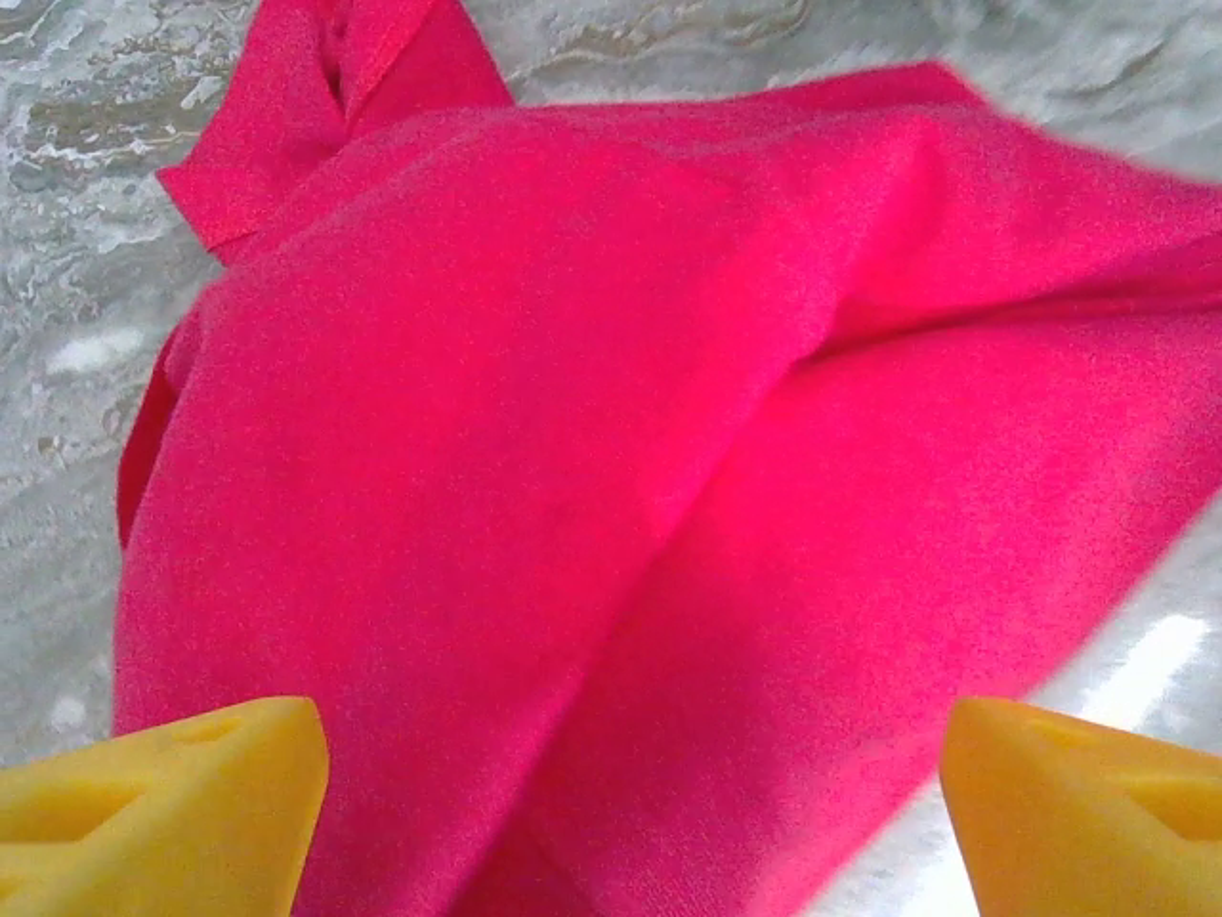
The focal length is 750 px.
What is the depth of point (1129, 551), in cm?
17.9
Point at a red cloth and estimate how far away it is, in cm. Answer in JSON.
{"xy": [621, 449], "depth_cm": 12.3}
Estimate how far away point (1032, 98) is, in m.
0.238
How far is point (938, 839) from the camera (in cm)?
20.0
